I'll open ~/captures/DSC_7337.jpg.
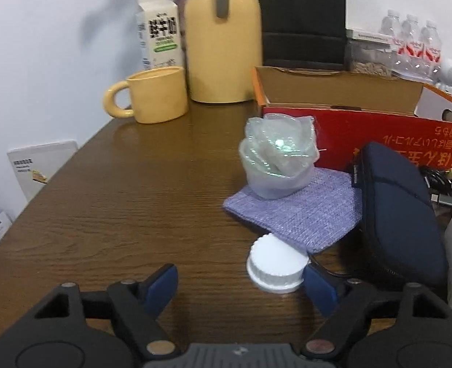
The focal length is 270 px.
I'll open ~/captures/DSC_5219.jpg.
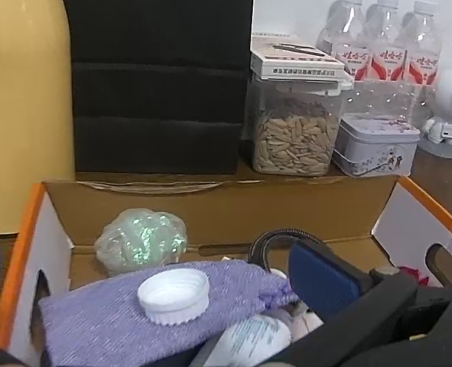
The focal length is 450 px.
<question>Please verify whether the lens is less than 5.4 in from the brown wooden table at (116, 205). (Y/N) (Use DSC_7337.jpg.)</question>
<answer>N</answer>
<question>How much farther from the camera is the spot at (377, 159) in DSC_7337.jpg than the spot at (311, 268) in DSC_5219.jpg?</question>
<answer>2.4 in</answer>
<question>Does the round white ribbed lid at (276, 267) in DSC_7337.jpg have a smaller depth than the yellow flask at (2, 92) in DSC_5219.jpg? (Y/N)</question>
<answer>Y</answer>
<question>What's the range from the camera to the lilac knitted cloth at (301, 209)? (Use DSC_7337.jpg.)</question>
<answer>7.1 in</answer>
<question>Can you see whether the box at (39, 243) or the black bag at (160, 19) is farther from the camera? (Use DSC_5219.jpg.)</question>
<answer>The black bag</answer>
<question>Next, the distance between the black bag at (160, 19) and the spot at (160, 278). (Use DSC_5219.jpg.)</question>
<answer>11.9 in</answer>
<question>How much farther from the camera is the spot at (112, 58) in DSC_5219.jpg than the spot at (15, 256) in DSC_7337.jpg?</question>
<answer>11.0 in</answer>
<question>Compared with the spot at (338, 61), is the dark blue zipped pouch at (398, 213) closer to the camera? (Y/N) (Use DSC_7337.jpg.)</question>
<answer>Y</answer>
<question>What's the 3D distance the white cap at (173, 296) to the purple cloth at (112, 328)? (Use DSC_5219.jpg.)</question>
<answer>1.5 in</answer>
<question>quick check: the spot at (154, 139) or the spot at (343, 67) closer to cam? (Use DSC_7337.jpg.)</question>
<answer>The spot at (154, 139)</answer>
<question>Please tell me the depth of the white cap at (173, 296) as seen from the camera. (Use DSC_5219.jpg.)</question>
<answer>9.7 in</answer>
